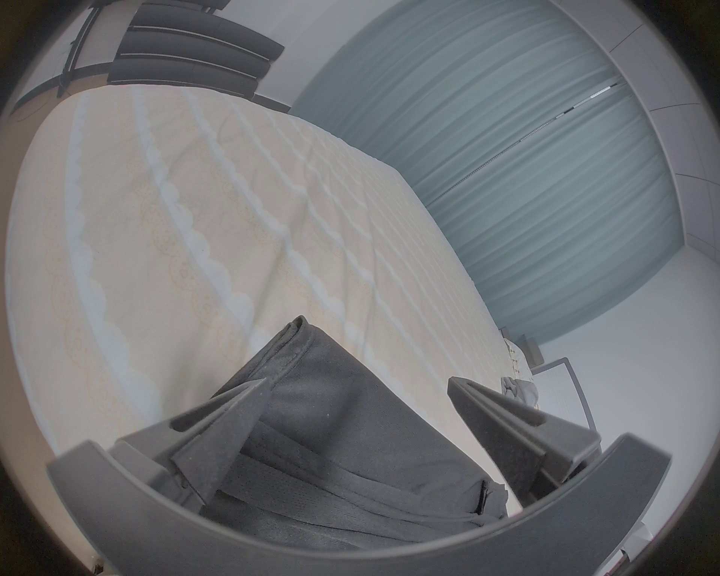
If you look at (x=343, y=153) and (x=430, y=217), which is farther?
(x=430, y=217)

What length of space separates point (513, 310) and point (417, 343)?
1.775 meters

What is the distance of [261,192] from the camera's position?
0.602ft

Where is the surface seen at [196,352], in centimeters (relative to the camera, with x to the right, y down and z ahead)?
(-9.2, 3.6, 8.8)

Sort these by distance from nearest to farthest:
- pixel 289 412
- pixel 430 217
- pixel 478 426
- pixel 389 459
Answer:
1. pixel 478 426
2. pixel 289 412
3. pixel 389 459
4. pixel 430 217

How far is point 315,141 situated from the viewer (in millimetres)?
371

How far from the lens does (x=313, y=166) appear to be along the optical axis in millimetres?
300

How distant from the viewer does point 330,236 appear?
0.782 feet

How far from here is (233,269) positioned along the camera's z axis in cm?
12.7

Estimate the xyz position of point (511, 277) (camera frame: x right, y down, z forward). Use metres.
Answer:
(1.267, -0.088, 1.358)

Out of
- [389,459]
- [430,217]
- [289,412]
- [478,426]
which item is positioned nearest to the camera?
[478,426]

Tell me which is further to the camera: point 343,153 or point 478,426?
point 343,153

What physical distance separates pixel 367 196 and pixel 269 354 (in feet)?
1.321

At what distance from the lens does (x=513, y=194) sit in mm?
1114

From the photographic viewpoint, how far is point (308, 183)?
0.261 meters

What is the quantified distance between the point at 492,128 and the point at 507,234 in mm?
811

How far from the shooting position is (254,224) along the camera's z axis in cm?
15.9

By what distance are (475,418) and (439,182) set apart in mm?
1625

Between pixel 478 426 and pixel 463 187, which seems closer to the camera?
pixel 478 426

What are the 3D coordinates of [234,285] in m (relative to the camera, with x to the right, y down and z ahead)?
(-0.087, -0.002, 0.123)

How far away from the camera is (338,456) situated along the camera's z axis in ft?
0.350

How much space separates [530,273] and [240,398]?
74.99 inches

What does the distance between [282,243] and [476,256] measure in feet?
5.339
